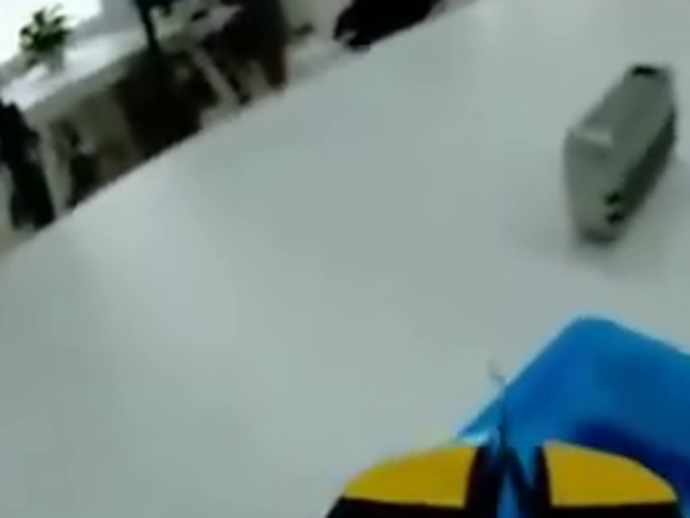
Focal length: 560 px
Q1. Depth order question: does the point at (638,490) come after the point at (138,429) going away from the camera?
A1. No

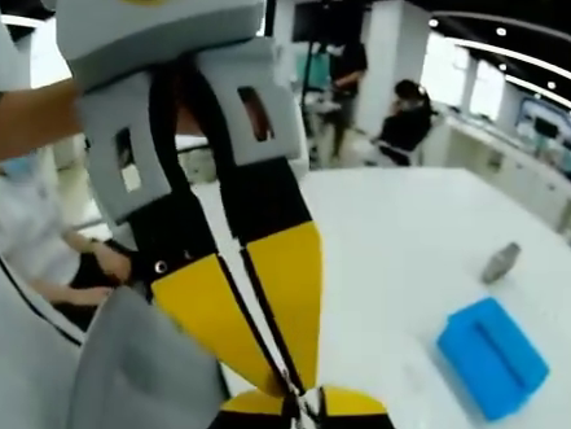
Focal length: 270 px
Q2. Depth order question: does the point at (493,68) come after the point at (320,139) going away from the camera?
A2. Yes

